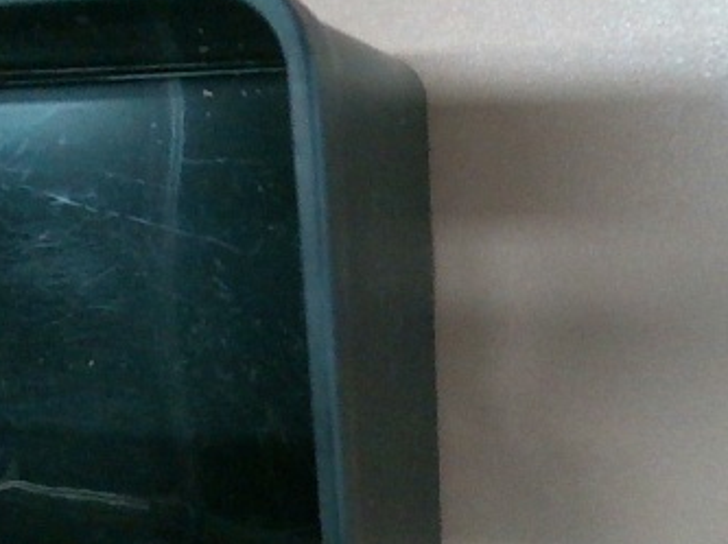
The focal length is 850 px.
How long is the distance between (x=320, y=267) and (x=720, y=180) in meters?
0.116

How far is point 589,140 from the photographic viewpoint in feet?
0.658

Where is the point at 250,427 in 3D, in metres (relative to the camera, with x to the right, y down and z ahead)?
(-0.032, 0.044, 0.240)

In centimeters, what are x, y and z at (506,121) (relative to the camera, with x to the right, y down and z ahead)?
(3.5, -3.6, 20.6)

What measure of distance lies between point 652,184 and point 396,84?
6.8cm

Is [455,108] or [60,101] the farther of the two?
[60,101]

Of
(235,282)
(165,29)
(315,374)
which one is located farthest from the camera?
(235,282)

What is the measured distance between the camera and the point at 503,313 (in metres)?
0.216

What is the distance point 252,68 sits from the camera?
8.48 inches

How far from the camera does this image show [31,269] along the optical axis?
249 mm

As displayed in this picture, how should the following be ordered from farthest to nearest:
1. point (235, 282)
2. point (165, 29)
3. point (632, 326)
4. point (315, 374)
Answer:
point (235, 282) > point (632, 326) > point (165, 29) > point (315, 374)

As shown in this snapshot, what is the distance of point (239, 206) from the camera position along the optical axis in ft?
0.743

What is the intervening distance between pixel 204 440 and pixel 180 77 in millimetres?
101

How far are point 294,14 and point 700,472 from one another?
159mm

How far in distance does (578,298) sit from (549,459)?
4.5cm

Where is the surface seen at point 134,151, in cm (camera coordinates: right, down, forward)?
(-6.1, -3.2, 23.2)

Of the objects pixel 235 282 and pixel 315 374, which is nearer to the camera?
pixel 315 374

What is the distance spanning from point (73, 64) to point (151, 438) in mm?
106

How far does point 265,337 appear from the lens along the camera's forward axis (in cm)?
23.3

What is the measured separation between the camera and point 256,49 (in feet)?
0.600

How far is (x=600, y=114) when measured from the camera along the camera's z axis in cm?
19.9

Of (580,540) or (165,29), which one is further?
(580,540)

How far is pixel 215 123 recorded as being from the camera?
0.734ft
